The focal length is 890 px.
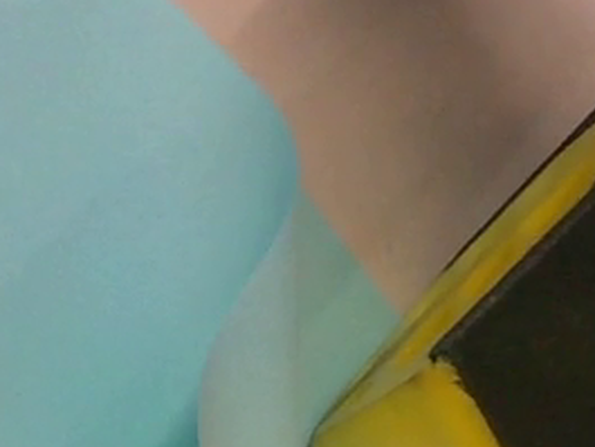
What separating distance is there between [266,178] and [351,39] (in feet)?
0.101

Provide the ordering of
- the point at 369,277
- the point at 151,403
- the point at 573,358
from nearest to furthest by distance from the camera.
the point at 573,358 → the point at 151,403 → the point at 369,277

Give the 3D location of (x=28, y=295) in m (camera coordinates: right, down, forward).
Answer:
(-0.035, 0.009, 0.111)

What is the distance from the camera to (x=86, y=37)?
122 mm

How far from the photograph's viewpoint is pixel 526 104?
0.174m

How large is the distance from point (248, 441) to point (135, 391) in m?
0.018

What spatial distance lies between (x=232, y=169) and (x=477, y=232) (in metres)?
0.051

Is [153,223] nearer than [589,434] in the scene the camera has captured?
No

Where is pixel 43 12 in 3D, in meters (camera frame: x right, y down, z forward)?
(-0.034, -0.029, 0.119)

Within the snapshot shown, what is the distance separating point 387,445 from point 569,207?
38mm

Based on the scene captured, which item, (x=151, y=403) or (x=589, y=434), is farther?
(x=151, y=403)

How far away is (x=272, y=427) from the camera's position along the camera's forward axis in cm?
12.8

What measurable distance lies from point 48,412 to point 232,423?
27mm

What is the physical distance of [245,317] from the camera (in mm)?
130

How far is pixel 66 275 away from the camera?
115 mm

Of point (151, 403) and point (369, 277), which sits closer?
point (151, 403)

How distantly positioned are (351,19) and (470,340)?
0.233ft

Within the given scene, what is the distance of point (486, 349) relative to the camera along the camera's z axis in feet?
0.324

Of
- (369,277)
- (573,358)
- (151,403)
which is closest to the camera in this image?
(573,358)

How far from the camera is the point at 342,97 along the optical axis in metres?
0.148

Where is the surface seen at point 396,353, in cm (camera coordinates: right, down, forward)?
(1.4, 1.9, 12.6)

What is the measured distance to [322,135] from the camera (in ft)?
0.473

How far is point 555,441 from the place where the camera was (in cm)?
9.9
